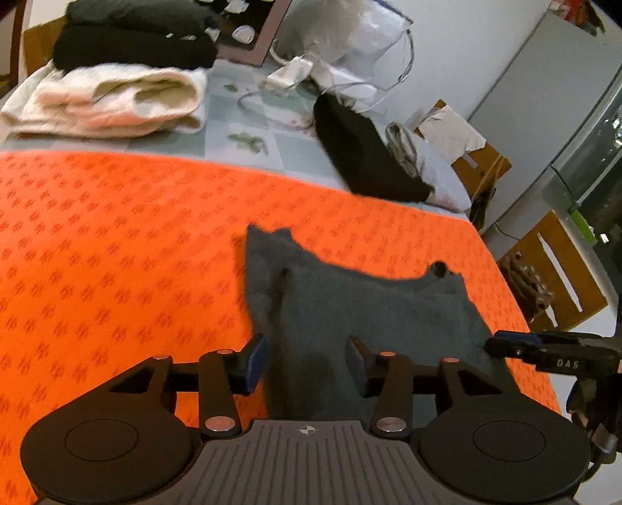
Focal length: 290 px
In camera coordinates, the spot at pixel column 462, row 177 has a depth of 37.3 inches.
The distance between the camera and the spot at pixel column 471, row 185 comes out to 35.7 inches.
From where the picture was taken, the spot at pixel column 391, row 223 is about 14.8 inches away.
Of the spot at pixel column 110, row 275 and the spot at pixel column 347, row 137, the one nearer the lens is the spot at pixel column 110, row 275.
